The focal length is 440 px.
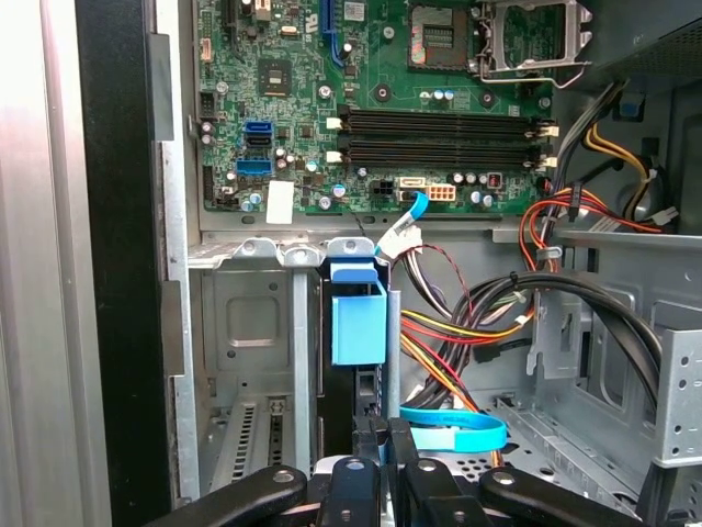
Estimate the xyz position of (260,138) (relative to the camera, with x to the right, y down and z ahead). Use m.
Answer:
(-0.059, -0.084, 0.280)

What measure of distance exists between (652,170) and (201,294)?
12.17 inches

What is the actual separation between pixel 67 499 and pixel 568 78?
0.46m

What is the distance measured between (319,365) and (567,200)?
0.700 feet

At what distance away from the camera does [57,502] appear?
0.31 meters

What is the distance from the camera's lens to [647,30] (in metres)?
0.24

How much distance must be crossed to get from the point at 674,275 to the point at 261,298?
9.69 inches

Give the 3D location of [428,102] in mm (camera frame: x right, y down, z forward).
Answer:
(53, -115, 297)

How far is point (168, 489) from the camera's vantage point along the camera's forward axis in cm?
14.2

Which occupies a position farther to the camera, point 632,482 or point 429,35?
point 429,35

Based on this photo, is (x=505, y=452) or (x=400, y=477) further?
(x=505, y=452)

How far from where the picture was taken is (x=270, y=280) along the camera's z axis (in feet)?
1.01

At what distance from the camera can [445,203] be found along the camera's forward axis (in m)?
0.31

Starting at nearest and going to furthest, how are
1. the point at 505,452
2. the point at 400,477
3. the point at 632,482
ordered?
1. the point at 400,477
2. the point at 632,482
3. the point at 505,452

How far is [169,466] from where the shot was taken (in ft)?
0.47

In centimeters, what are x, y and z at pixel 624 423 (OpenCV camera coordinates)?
(15.9, 8.9, 24.9)

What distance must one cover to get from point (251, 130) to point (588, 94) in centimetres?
25.0

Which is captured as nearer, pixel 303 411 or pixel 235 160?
pixel 303 411

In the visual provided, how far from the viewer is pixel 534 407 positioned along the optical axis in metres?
0.34

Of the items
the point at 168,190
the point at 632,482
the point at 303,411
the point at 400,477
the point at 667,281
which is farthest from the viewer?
the point at 632,482

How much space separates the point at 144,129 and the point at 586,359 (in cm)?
34.4

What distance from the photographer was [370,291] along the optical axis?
168mm

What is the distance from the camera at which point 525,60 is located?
0.29 metres
